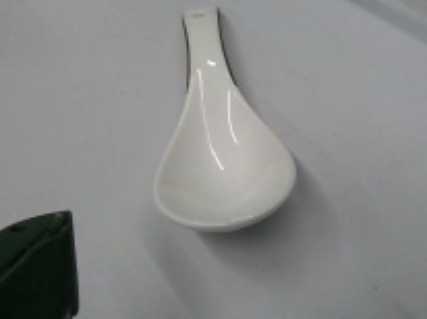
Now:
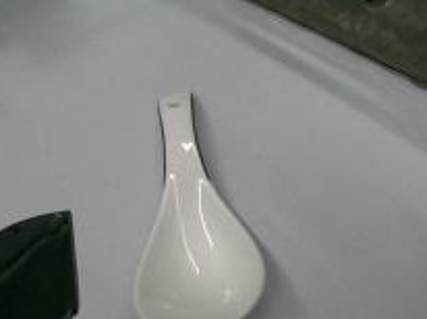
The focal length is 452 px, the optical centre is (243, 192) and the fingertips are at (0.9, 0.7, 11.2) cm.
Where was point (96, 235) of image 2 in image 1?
[113, 143]
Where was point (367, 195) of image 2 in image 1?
[406, 108]
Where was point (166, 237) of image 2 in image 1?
[190, 136]
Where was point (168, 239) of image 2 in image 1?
[192, 138]
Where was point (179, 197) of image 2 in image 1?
[203, 99]
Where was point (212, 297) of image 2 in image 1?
[236, 192]
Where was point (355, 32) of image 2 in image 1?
out of view
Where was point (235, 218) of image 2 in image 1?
[264, 124]
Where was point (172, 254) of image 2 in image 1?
[195, 151]
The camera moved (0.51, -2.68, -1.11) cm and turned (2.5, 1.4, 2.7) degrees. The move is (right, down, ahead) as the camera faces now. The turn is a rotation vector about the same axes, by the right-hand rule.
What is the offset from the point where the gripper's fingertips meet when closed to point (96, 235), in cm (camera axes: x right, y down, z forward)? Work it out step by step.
In image 1: (113, 143)
Lens distortion: small
Corrected for the turn = (113, 143) rotated by (-2.5, -1.4, -2.7) degrees = (100, 169)
Shift in y = 169 - 235 = -66 px
Pixels from centre = 169 - 192 = -23 px
Depth = (focal length * move down - pixels from centre * move ahead) / shift = (452 * (-2.68) - (-23) * (-1.11)) / (-66) = (-1211.36 - 25.53) / (-66) = -1236.89 / (-66) = 18.7 cm
Right of the camera = (x - centre x) * depth / focal length = (96 - 243) * 18.7 / 452 = -6.1 cm
Down from the camera = (y - centre y) * depth / focal length = (235 - 192) * 18.7 / 452 = 1.8 cm
From the fingertips = (right, down, depth) - fingertips = (-6.1, 1.8, 18.7) - (0.9, 0.7, 11.2) = (-7.0, 1.1, 7.5) cm
Between the fingers? no
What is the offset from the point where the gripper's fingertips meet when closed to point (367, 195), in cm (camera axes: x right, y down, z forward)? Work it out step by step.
In image 1: (406, 108)
Lens distortion: small
Corrected for the turn = (406, 108) rotated by (-2.5, -1.4, -2.7) degrees = (389, 122)
Shift in y = 122 - 195 = -73 px
Pixels from centre = 122 - 192 = -70 px
Depth = (focal length * move down - pixels from centre * move ahead) / shift = (452 * (-2.68) - (-70) * (-1.11)) / (-73) = (-1211.36 - 77.7) / (-73) = -1289.06 / (-73) = 17.7 cm
Right of the camera = (x - centre x) * depth / focal length = (367 - 243) * 17.7 / 452 = 4.9 cm
Down from the camera = (y - centre y) * depth / focal length = (195 - 192) * 17.7 / 452 = 0.1 cm
From the fingertips = (right, down, depth) - fingertips = (4.9, 0.1, 17.7) - (0.9, 0.7, 11.2) = (4.0, -0.6, 6.5) cm
Between the fingers? no
